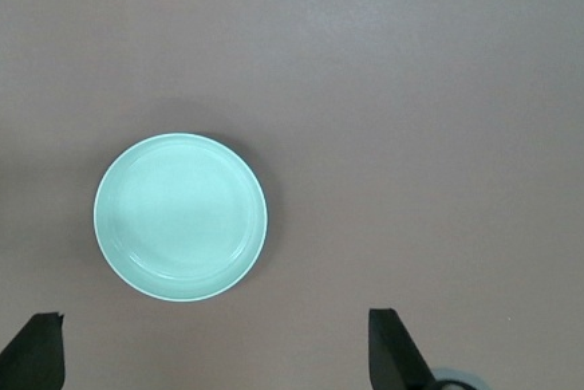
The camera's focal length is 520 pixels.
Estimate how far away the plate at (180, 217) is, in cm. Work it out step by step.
Actual size ≈ 19.9 cm
Edges: (94, 217), (267, 217)
Size in the image = 267 − 94 = 173 px
Distance from the camera = focal length × actual size / size in the image = 520 × 19.9 / 173 = 59.8 cm
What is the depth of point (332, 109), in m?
0.601
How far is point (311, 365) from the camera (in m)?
0.638
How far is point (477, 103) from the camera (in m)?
0.599
